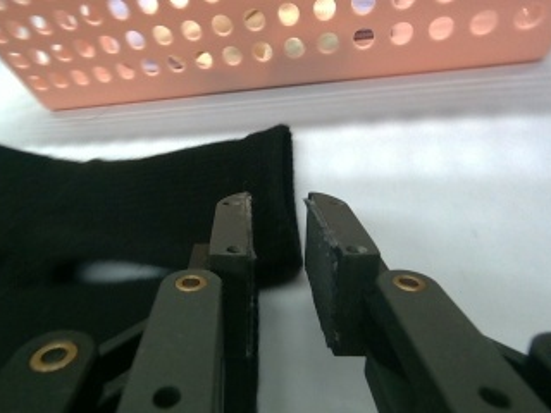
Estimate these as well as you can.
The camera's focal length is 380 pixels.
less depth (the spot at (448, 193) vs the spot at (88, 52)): spot at (448, 193)
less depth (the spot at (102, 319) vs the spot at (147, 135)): spot at (102, 319)
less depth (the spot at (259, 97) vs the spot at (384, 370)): spot at (384, 370)
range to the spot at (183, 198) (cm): 13.9
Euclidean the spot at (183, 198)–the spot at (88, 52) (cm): 10.8
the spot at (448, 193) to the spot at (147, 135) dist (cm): 14.3
